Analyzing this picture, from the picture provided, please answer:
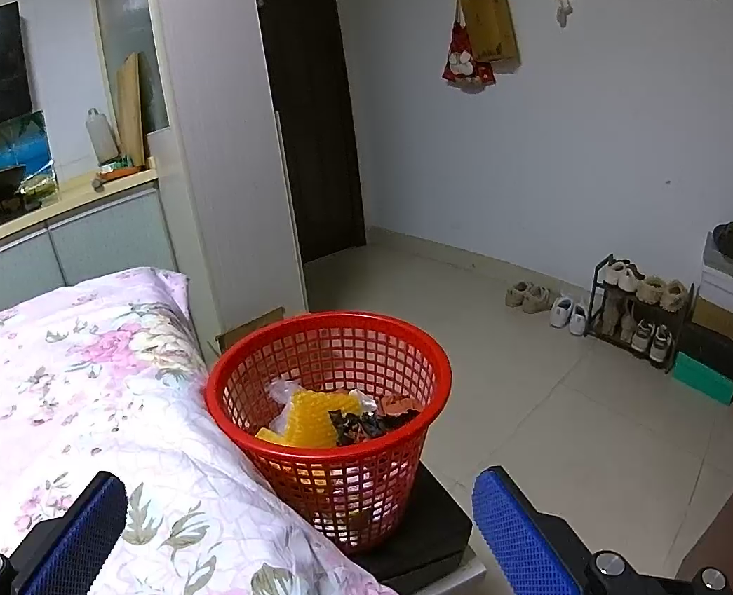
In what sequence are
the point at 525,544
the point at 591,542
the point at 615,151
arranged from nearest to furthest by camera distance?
the point at 525,544, the point at 591,542, the point at 615,151

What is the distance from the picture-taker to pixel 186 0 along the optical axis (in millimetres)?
900

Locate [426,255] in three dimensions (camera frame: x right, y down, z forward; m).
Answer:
(0.346, -0.245, 2.476)

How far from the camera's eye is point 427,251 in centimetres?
246.2

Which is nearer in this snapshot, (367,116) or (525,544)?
(525,544)

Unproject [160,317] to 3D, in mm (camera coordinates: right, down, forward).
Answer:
(-231, 18, 448)

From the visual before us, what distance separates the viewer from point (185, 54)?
95.6cm

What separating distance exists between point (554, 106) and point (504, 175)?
1.454ft

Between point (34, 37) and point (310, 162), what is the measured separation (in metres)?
1.609

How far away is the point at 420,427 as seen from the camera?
0.291 meters

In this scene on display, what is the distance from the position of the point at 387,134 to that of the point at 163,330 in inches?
86.34

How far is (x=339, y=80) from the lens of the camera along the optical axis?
2311mm

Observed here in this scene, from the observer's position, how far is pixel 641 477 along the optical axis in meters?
0.953

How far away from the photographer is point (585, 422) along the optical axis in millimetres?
1176

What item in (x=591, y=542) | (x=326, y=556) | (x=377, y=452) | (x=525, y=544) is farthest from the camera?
(x=591, y=542)

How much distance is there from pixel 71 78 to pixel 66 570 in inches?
78.10

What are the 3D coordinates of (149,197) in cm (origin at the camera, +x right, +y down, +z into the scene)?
(-68.7, -34.6, 125.0)

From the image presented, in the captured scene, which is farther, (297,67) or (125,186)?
(297,67)

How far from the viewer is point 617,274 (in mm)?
1467

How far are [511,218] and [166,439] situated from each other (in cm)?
199.7

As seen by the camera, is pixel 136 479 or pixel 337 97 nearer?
pixel 136 479

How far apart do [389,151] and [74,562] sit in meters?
2.514

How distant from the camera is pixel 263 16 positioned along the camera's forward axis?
1891 millimetres
